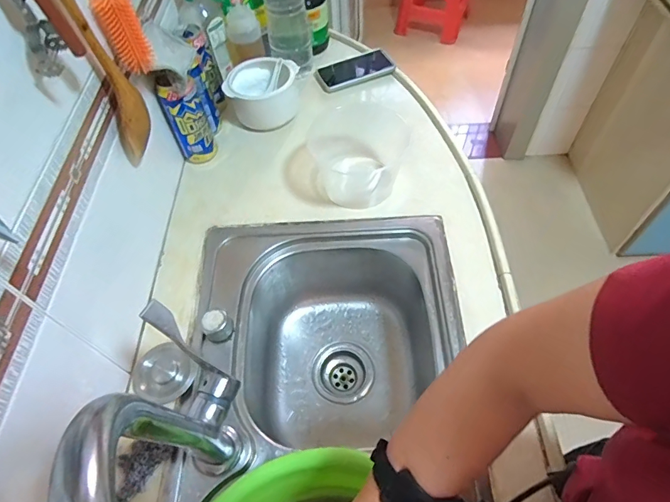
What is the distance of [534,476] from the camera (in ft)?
1.63

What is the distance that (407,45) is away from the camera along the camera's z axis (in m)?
2.17

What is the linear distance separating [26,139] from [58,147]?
0.04 metres

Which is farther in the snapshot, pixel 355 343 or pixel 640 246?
pixel 640 246

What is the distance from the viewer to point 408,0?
2139mm

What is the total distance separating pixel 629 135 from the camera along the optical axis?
4.995 feet

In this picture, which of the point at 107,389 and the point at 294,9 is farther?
the point at 294,9

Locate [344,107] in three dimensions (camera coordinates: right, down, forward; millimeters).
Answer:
(19, -289, 866)

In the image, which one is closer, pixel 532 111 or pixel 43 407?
pixel 43 407

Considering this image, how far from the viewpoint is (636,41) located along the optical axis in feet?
4.22

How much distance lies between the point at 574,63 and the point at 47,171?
157.0cm

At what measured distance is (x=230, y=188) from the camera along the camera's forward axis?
0.76m

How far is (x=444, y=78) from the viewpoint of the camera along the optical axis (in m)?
2.07

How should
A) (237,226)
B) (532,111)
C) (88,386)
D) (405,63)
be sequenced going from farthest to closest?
(405,63) > (532,111) > (237,226) > (88,386)

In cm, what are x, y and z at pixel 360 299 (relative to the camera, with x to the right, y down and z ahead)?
(4.9, 9.3, 81.9)

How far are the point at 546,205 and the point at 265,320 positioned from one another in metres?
1.28

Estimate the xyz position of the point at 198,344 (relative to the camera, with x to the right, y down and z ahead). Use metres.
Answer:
(-0.198, 0.135, 0.621)

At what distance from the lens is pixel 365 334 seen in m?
0.81

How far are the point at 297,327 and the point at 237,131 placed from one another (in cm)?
40.2

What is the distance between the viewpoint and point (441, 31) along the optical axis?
6.843 feet

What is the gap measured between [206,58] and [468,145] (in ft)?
4.63

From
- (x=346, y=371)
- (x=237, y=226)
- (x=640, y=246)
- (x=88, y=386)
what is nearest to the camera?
(x=88, y=386)

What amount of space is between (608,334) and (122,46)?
63.1 centimetres
